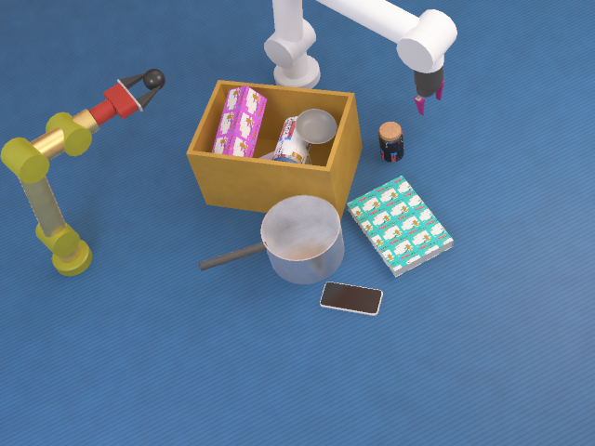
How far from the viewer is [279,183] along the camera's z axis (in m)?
2.221

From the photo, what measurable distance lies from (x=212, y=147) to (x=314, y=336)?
600 mm

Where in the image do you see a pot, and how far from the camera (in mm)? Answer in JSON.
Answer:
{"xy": [297, 239], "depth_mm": 2284}

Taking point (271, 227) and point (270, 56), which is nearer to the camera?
point (271, 227)

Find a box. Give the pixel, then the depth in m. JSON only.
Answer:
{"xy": [240, 123], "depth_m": 2.235}

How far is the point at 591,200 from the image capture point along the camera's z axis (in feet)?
7.276

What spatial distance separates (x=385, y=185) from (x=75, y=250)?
2.737ft

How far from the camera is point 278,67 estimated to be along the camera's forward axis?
8.586 ft

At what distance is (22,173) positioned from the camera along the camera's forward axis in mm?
2011

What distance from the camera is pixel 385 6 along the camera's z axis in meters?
2.148

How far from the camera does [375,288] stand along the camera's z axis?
7.111 feet

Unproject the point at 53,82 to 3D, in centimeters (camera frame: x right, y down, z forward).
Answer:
(-77.8, -44.9, 278.6)

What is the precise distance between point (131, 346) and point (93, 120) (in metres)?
0.567

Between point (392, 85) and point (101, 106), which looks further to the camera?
point (392, 85)

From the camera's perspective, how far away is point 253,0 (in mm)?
2864

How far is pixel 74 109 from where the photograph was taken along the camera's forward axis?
2700 millimetres

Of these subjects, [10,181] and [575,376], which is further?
[10,181]

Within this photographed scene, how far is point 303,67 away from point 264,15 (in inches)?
14.14

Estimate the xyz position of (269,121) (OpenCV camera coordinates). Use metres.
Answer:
(-0.079, -0.283, 2.428)
